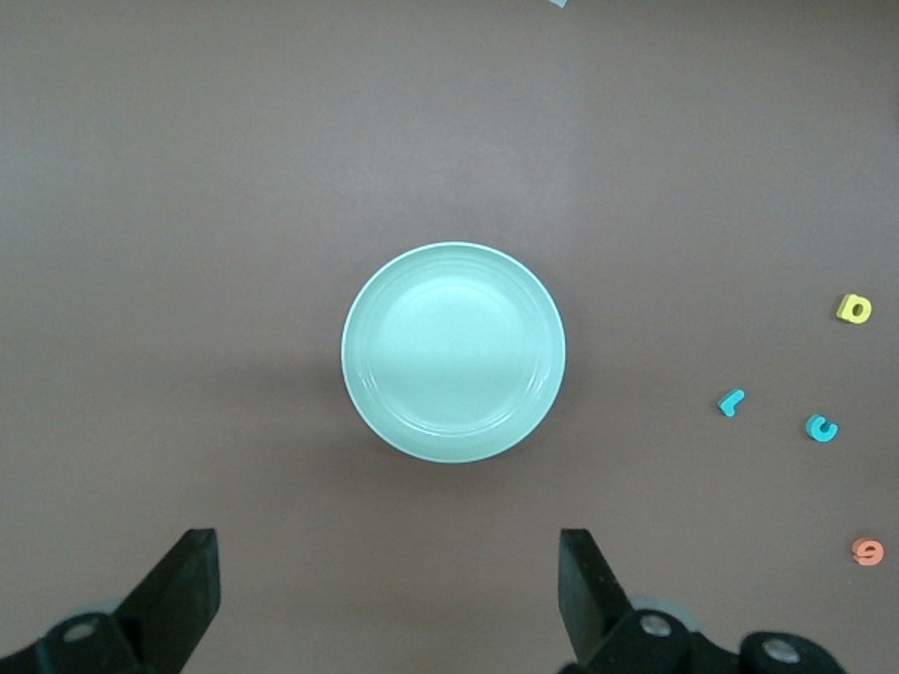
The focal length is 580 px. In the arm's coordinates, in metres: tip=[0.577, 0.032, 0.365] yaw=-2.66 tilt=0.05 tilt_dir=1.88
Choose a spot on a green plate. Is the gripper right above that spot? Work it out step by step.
Green plate: at (453, 334)
Spot straight below the gripper: (419, 336)
Error right in the picture ~ 0.032 m
Error up in the picture ~ 0.000 m
Picture right, in the arm's axes = (cos(yaw), sin(yaw)) = (cos(-2.66), sin(-2.66)) = (-0.886, -0.463)
Picture up, in the arm's axes = (-sin(yaw), cos(yaw)) = (0.463, -0.886)
Move = error right * picture right + error up * picture up = 0.032 * (-0.886, -0.463) + 0.000 * (0.463, -0.886) = (-0.028, -0.015) m
Goal = tip + move = (0.577, 0.032) + (-0.028, -0.015) = (0.549, 0.017) m
Length of the move = sqrt((-0.028)**2 + (-0.015)**2) = 0.032 m
Lined up (within 0.02 m)? 0.032 >= 0.02, so no
